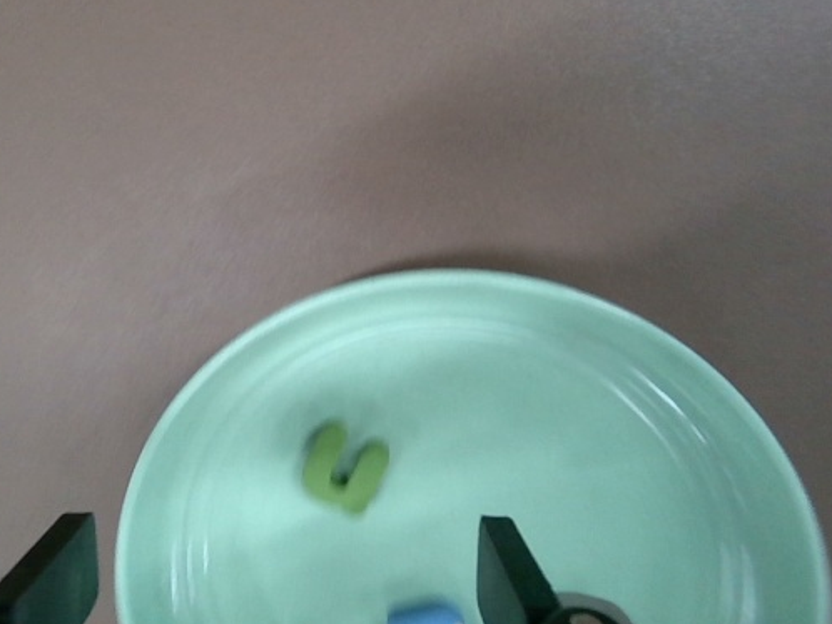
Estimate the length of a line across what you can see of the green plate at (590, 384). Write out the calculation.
True span ≈ 18.2 cm
Edges: (129, 485), (801, 485)
Apparent span = 801 - 129 = 672 px
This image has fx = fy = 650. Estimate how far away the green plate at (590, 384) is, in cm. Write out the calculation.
Depth = focal length × true span / apparent span = 650 × 18.2 / 672 = 17.6 cm
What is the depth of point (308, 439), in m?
0.21
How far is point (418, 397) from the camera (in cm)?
19.9
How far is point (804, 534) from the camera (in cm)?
16.7
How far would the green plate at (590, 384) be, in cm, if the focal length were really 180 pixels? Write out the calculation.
Depth = focal length × true span / apparent span = 180 × 18.2 / 672 = 4.9 cm
